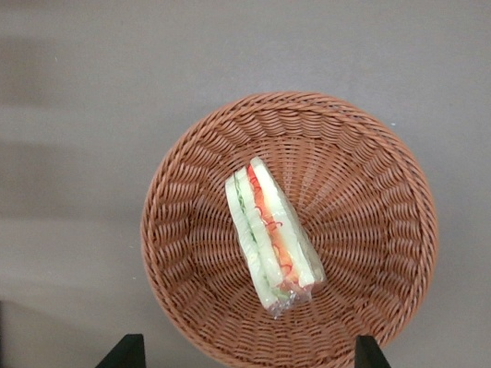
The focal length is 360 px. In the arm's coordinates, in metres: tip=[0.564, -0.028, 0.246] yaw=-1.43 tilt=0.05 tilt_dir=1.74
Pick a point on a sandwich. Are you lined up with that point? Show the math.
Sandwich: pixel (269, 243)
Where the gripper would land: (272, 263)
Error right in the picture ≈ -0.003 m
Error up in the picture ≈ 0.015 m
Picture right, in the arm's axes = (cos(yaw), sin(yaw)) = (cos(-1.43), sin(-1.43)) = (0.140, -0.990)
Picture up, in the arm's axes = (-sin(yaw), cos(yaw)) = (0.990, 0.140)
Move = error right × picture right + error up × picture up = -0.003 × (0.140, -0.990) + 0.015 × (0.990, 0.140) = (0.014, 0.005) m
Goal = tip + move = (0.564, -0.028) + (0.014, 0.005) = (0.578, -0.023) m
Distance to move = √(0.014² + 0.005²) = 0.015 m
Lined up (within 0.02 m)? 0.015 < 0.02, so yes
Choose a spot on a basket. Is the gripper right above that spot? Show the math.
Basket: pixel (377, 184)
Where the gripper would land: (272, 263)
Error right in the picture ≈ 0.105 m
Error up in the picture ≈ 0.059 m
Picture right, in the arm's axes = (cos(yaw), sin(yaw)) = (cos(-1.43), sin(-1.43)) = (0.140, -0.990)
Picture up, in the arm's axes = (-sin(yaw), cos(yaw)) = (0.990, 0.140)
Move = error right × picture right + error up × picture up = 0.105 × (0.140, -0.990) + 0.059 × (0.990, 0.140) = (0.073, -0.096) m
Goal = tip + move = (0.564, -0.028) + (0.073, -0.096) = (0.637, -0.124) m
Distance to move = √(0.073² + (-0.096)²) = 0.121 m
Lined up (within 0.02 m)? 0.121 ≥ 0.02, so no
